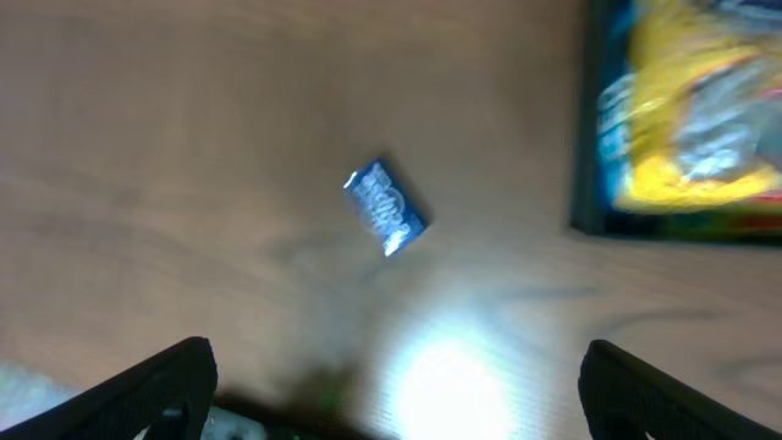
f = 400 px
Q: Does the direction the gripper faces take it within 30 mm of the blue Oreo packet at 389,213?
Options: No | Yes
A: No
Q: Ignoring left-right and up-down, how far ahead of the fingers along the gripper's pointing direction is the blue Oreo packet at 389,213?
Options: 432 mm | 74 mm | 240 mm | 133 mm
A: 240 mm
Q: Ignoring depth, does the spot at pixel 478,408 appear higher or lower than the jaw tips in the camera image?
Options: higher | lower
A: lower
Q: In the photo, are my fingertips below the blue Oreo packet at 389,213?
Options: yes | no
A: yes
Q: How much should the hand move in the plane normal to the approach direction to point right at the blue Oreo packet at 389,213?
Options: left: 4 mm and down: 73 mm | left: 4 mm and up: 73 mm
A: left: 4 mm and down: 73 mm
